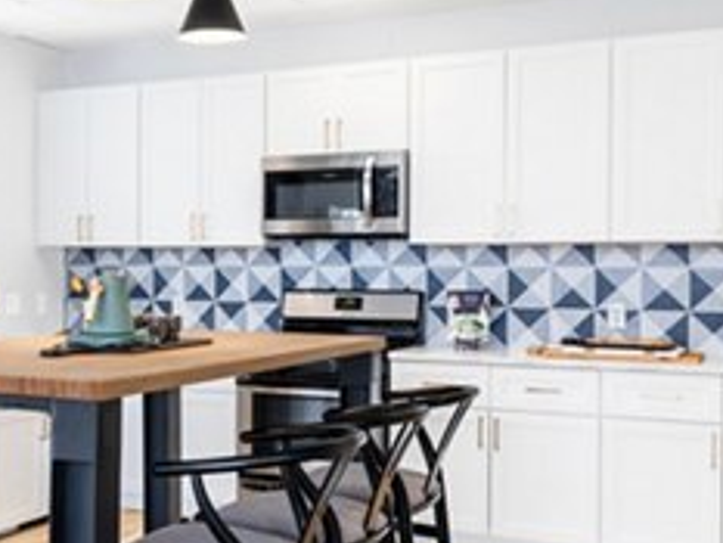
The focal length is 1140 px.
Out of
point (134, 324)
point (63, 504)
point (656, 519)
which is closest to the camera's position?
point (63, 504)

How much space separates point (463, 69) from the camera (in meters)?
5.46

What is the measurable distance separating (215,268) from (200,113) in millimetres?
864

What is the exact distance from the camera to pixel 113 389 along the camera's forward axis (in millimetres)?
2080

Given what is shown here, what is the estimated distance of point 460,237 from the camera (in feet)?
18.0

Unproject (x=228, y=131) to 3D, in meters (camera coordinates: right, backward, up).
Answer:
(-0.69, -5.85, 0.72)

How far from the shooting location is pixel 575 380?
5.03m

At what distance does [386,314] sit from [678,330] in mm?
1328

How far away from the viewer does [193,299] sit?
20.4 feet

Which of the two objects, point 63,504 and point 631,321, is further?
point 631,321

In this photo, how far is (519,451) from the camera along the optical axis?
510 cm

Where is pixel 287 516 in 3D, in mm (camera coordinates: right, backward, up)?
(-190, -2868, -619)

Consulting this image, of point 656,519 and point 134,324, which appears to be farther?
point 656,519

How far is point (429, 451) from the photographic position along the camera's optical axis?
11.0 ft

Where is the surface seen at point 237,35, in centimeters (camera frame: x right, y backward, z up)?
(-40, -367, 76)

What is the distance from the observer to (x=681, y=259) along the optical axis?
547cm

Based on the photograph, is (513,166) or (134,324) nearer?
(134,324)

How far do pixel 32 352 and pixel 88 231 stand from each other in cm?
341

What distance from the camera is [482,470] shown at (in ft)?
16.9

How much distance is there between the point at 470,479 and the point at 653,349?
965 millimetres

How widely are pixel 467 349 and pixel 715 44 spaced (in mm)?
1688

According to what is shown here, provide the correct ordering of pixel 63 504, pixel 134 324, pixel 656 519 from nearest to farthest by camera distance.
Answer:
pixel 63 504 < pixel 134 324 < pixel 656 519

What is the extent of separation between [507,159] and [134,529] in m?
2.55
